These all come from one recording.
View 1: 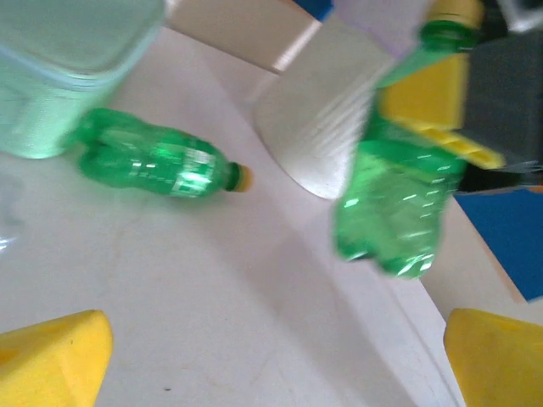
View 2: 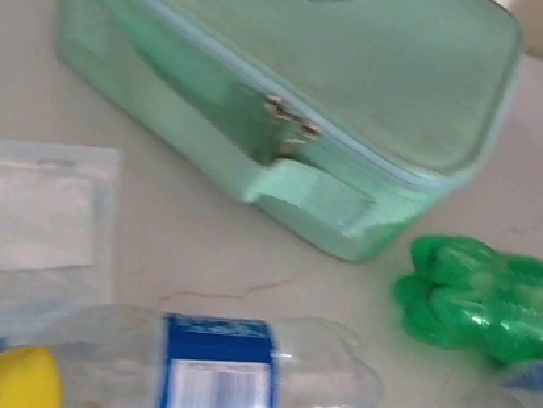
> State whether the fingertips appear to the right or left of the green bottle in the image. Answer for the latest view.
Left.
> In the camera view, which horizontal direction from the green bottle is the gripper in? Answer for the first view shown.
Right.
